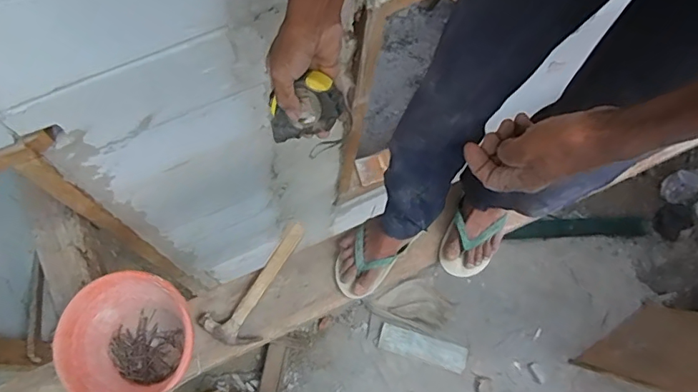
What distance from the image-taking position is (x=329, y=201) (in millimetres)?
2059

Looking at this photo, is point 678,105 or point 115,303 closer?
point 678,105

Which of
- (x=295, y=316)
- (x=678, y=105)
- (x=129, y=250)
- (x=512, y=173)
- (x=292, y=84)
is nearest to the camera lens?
(x=678, y=105)

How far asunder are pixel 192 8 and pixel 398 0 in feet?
1.49

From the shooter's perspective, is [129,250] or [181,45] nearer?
[181,45]

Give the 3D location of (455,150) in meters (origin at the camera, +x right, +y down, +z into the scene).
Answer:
(0.159, -0.069, 0.769)

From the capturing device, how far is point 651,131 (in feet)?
1.35

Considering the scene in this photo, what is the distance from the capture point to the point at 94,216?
121.6cm

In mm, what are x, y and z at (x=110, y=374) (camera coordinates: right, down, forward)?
(-496, 372, 970)

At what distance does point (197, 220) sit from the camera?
1.64 metres

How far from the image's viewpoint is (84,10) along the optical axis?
2.265ft

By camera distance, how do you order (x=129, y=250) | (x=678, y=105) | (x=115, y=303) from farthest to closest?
(x=129, y=250), (x=115, y=303), (x=678, y=105)

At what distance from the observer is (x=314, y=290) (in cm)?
106.6

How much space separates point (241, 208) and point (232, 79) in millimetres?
790

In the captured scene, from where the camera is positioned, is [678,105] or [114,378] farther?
[114,378]

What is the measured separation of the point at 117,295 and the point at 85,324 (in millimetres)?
80

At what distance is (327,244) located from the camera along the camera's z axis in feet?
3.61

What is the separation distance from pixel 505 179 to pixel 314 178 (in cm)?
125.1

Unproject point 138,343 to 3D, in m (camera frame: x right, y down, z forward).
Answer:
(-0.451, 0.316, 1.007)

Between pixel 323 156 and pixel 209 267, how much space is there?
33.48 inches

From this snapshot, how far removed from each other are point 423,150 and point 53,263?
3.046 ft

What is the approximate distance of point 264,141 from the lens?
1323mm

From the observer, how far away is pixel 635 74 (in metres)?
0.54
